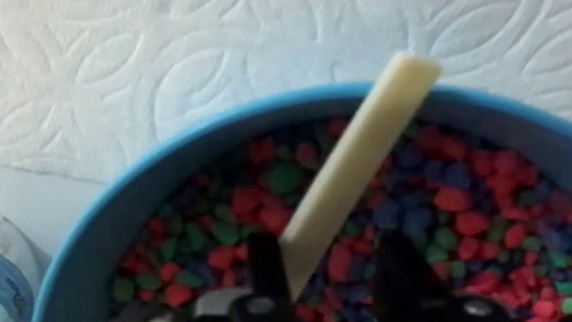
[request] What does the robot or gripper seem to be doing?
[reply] It seems to be picking up or placing a pale stick.
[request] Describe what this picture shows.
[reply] A gripper with dark fingers is at a pale, flat stick standing in a blue container of red, green and blue pebbles, with a white embossed sheet behind it.
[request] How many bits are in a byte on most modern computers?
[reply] Eight bits
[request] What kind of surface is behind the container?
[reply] A white surface with an embossed sheet
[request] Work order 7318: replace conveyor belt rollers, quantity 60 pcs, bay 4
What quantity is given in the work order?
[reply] 60 pcs
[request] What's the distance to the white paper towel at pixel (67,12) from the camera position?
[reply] 198 mm
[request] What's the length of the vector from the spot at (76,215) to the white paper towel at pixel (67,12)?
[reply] 69 mm
